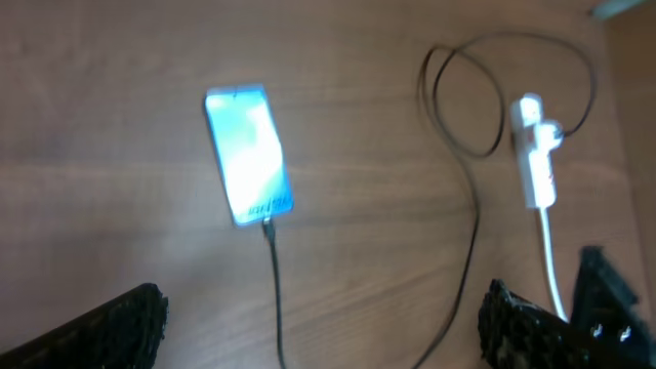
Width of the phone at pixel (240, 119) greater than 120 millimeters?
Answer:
no
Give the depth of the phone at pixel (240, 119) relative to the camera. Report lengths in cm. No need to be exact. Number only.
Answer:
40
